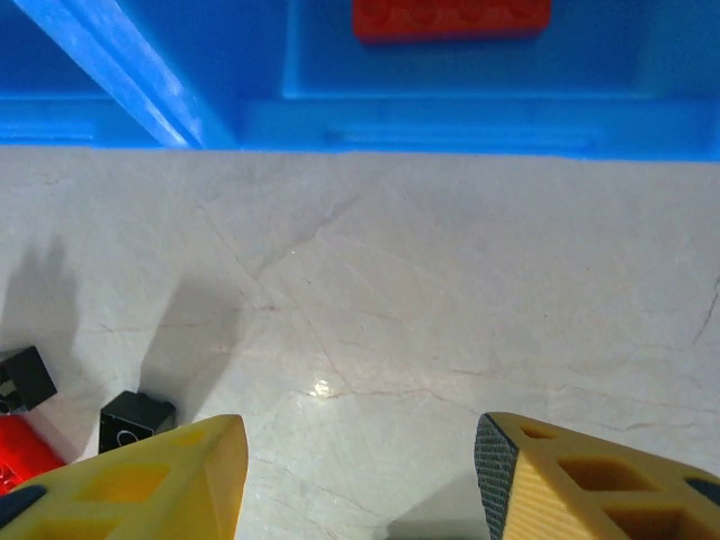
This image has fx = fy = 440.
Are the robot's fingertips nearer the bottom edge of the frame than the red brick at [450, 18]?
Yes.

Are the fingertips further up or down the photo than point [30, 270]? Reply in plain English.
In the photo, the fingertips appear further down.

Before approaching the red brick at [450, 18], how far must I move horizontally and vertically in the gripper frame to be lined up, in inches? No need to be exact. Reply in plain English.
The alignment correction needed for the red brick at [450, 18] in the end effector's frame is 1 inch right and 3 inches up.

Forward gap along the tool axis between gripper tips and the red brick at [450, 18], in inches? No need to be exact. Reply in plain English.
In the gripper's forward direction, the gap from the tips to the red brick at [450, 18] measures 4 inches.

